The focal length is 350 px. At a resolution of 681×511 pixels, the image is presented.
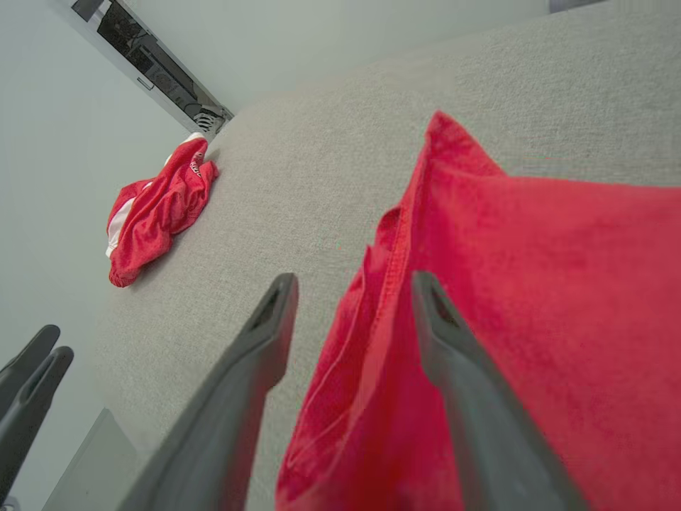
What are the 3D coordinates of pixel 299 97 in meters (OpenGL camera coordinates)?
(-0.057, 0.221, -0.488)

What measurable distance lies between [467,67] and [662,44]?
14.2cm

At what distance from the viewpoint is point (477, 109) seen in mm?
273

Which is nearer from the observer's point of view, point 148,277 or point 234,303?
point 234,303

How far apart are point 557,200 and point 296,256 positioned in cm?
19.0

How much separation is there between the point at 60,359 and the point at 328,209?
0.21 meters

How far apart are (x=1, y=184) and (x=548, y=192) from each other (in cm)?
94.2

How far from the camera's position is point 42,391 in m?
0.18

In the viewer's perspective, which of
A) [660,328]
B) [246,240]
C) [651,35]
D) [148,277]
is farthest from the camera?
[148,277]

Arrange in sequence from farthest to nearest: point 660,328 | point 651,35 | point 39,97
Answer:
point 39,97, point 651,35, point 660,328

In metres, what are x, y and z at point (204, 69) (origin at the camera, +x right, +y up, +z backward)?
(-0.409, 0.561, -1.040)

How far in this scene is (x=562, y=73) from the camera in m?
0.25

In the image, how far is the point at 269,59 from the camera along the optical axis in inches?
35.29

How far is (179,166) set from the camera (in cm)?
48.1

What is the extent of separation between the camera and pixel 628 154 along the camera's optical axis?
189mm

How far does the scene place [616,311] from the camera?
142 mm

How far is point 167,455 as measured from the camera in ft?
0.19

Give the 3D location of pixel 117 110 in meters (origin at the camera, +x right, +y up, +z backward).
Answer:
(-0.530, 0.345, -0.814)

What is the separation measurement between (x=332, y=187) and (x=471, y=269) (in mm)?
172

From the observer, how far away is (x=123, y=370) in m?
0.38

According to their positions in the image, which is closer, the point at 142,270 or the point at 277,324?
the point at 277,324

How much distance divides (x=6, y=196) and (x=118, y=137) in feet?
0.86

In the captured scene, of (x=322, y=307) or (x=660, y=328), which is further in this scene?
(x=322, y=307)
